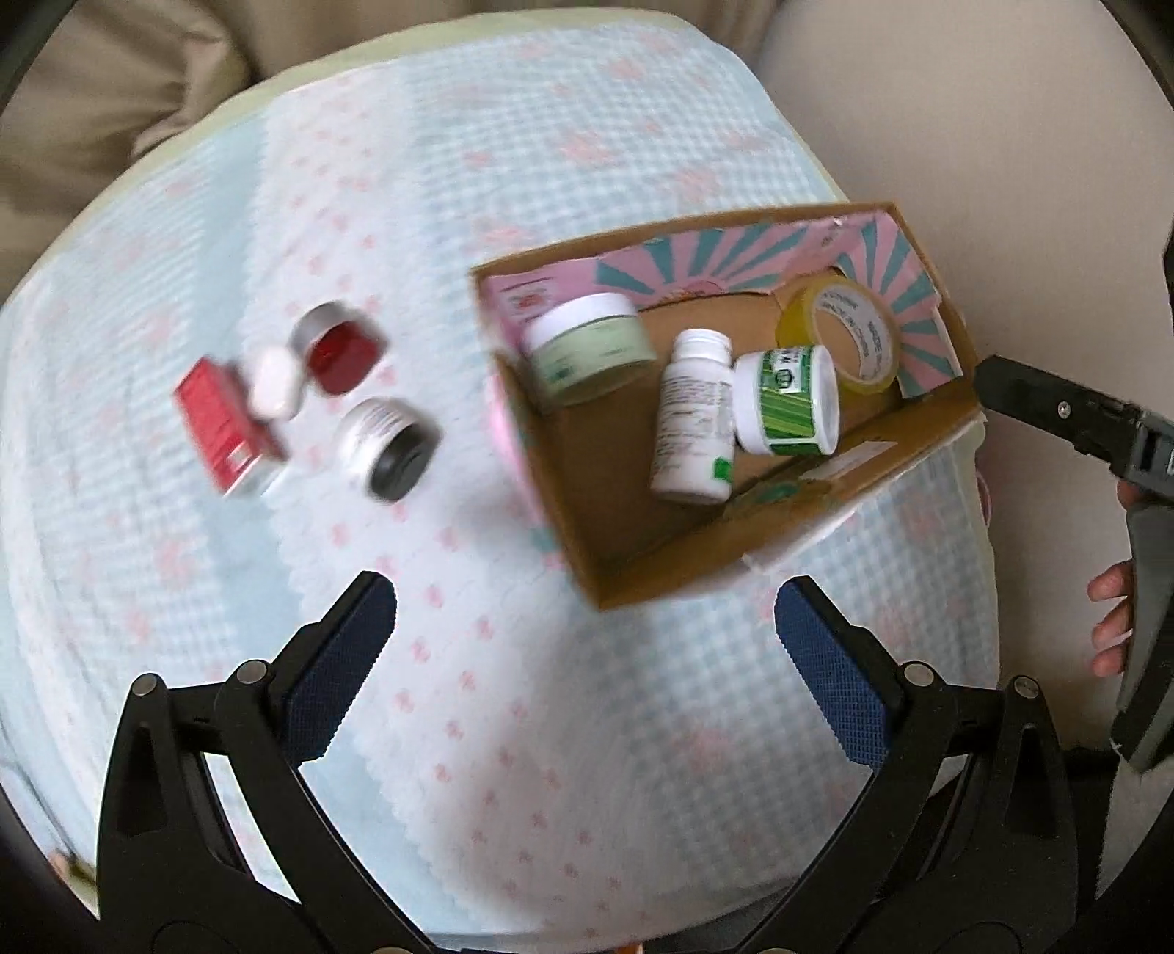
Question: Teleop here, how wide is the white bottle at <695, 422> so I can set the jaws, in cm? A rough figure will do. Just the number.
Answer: 5

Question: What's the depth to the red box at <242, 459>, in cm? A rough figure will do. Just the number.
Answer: 25

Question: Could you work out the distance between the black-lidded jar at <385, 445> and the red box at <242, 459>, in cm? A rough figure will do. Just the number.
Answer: 12

